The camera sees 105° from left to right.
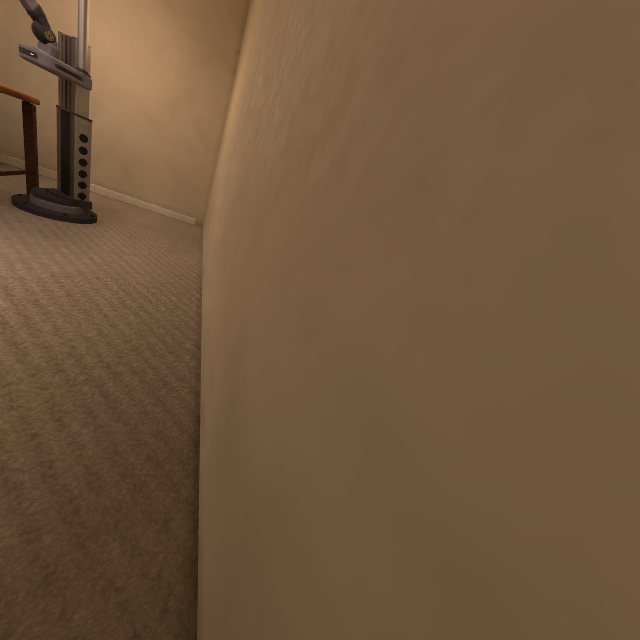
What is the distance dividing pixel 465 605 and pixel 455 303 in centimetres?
15.2

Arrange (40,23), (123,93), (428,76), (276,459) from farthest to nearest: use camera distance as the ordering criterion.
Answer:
(123,93) → (40,23) → (276,459) → (428,76)

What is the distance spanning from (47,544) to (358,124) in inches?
37.94

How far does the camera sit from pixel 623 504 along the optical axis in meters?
0.085

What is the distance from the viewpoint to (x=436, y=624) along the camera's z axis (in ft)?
0.422

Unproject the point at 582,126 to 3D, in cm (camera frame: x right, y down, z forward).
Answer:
(11.9, -8.8, 11.1)

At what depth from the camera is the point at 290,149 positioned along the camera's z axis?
491 millimetres

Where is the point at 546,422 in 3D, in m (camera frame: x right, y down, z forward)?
(0.097, 0.044, 0.105)

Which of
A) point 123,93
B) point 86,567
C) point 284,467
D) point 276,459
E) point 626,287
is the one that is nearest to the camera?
point 626,287

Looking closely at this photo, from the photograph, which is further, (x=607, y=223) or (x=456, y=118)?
(x=456, y=118)

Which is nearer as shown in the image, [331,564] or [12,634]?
[331,564]

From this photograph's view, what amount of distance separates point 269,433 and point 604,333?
0.352 m

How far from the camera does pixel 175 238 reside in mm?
2637

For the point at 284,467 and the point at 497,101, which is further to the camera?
the point at 284,467

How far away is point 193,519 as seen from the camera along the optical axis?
2.124 ft

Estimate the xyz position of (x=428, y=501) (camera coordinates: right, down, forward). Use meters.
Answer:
(0.063, 0.106, 0.143)

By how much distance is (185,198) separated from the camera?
10.874ft

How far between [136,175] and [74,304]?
8.990 ft

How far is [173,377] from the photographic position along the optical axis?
1024 millimetres

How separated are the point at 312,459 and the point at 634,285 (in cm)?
25.4

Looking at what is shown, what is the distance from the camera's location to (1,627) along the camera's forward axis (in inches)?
16.59

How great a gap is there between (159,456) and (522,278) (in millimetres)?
963

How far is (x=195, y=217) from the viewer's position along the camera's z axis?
346.6 centimetres
